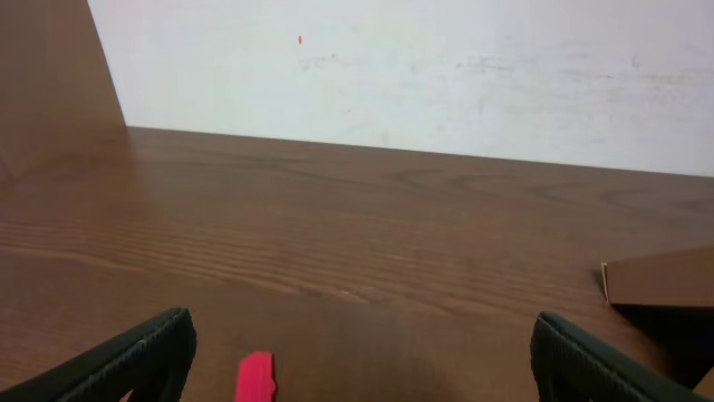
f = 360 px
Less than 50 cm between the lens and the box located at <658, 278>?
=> Yes
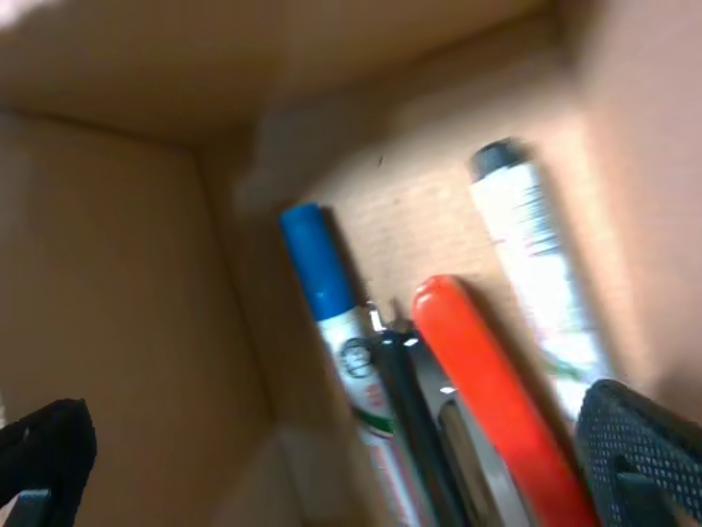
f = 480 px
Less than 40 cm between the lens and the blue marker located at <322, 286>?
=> Yes
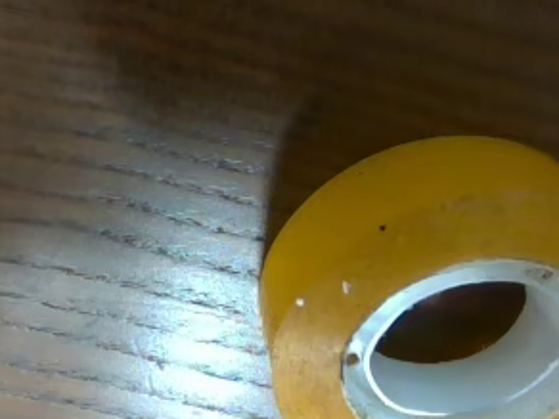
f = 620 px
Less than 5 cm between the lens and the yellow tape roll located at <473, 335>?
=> No
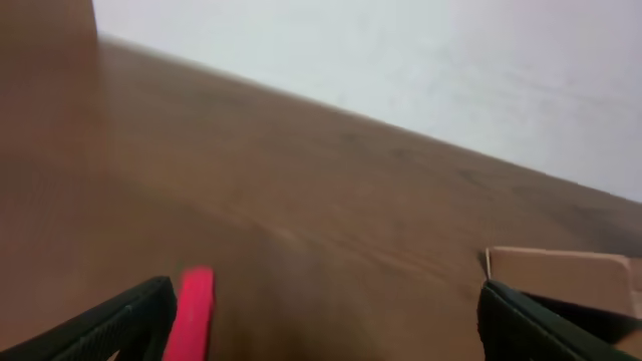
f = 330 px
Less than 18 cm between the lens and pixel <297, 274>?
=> No
